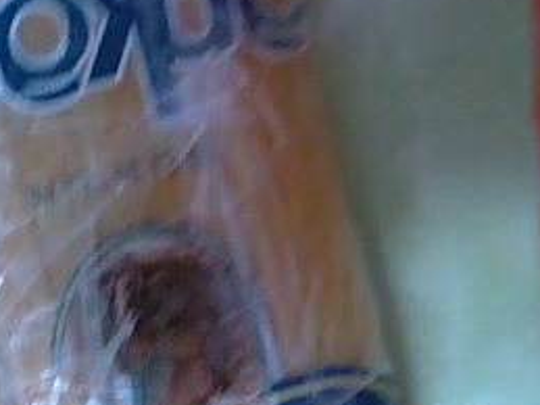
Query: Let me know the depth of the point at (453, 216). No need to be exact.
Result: 13 cm
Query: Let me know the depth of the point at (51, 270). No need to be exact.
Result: 12 cm
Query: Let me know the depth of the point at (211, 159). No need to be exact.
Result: 12 cm
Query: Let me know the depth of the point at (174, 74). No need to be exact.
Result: 12 cm
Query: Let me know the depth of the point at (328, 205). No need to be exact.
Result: 13 cm
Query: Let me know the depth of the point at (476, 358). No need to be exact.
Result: 14 cm
